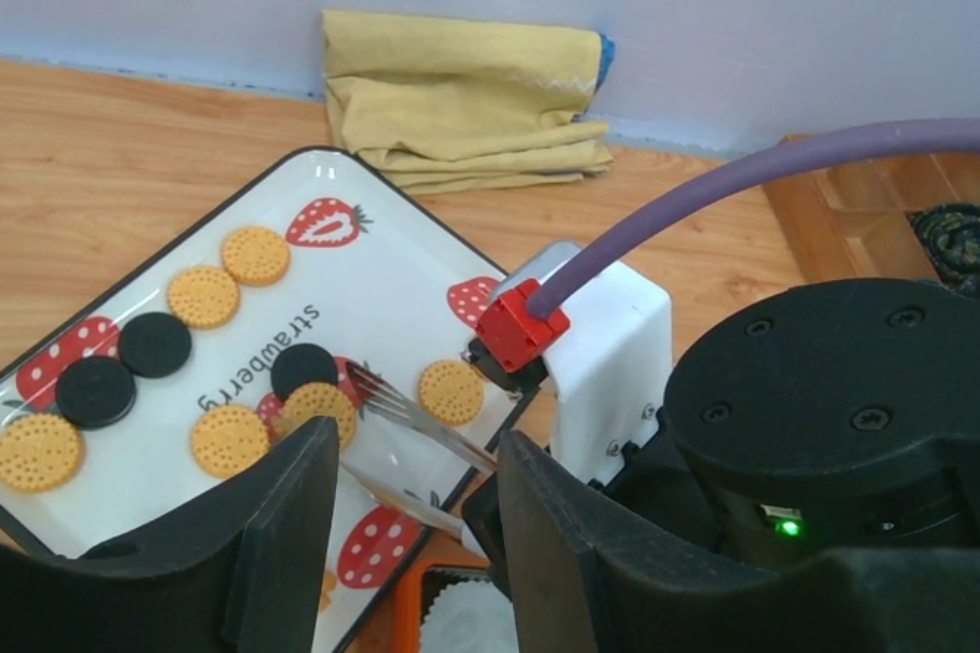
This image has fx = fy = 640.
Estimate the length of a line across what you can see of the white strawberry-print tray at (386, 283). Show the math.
Actual size ~ 35.3 cm
Edge pixels: (6, 528), (427, 215)
Apparent size = sqrt((427 - 6)**2 + (528 - 215)**2) = 525 px
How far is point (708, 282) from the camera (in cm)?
56.3
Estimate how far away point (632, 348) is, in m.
0.191
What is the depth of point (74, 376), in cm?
39.5
